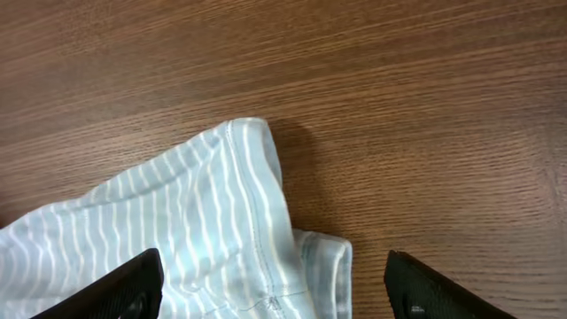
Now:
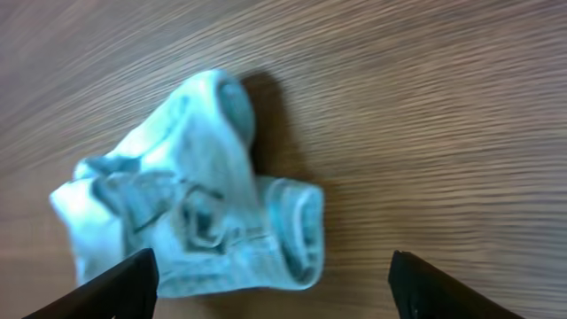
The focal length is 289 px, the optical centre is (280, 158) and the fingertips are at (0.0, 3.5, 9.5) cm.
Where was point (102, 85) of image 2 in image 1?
[38, 144]
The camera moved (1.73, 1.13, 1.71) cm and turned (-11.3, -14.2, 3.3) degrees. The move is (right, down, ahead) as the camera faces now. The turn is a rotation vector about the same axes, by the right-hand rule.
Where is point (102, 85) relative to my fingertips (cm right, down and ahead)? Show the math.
Match in image 1: (38, 144)
Lens distortion: small
Corrected for the turn = (38, 144) rotated by (11.3, 14.2, -3.3) degrees = (135, 102)
Parallax in x = 135 − 102 = 33 px
Pixels from centre = 135 − 280 = -145 px
Depth = (focal length × move right − pixels from centre × move ahead) / parallax = (289 × 1.73 − (-145) × 1.71) / 33 = (499.97 − (-247.95)) / 33 = 747.92 / 33 = 22.7 cm
Right of the camera ≈ -14.2 cm
Down from the camera ≈ -5.8 cm
From the fingertips = (right, down, depth) − fingertips = (-14.2, -5.8, 22.7) − (0.0, 3.5, 9.5) = (-14.2, -9.3, 13.2) cm
Would closing now pinch that exact spot? no
